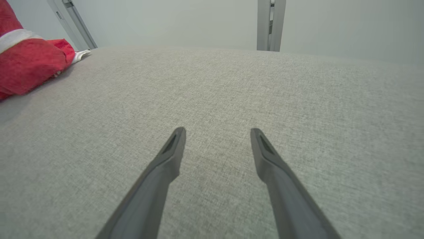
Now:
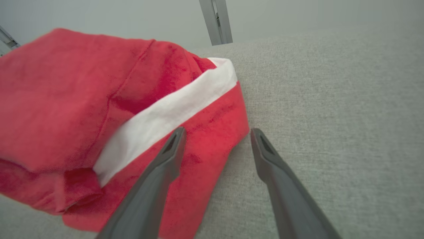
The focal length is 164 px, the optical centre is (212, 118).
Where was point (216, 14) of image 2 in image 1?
[271, 21]
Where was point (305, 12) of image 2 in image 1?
[367, 40]
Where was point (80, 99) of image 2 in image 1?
moved
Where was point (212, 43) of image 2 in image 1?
[257, 48]
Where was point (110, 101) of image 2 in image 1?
moved
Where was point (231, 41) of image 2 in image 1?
[278, 50]
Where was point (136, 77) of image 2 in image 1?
moved
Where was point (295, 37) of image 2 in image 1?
[368, 62]
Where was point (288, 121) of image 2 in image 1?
[366, 155]
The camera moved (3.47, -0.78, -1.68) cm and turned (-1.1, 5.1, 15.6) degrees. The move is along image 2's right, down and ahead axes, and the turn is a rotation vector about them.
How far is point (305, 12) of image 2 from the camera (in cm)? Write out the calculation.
Match in image 1: (367, 40)
Lens distortion: too large to triangulate
Depth ~ 45.4 cm
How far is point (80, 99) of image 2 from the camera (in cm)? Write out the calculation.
Match in image 1: it moved, so can't triangulate
Depth ~ 8.2 cm
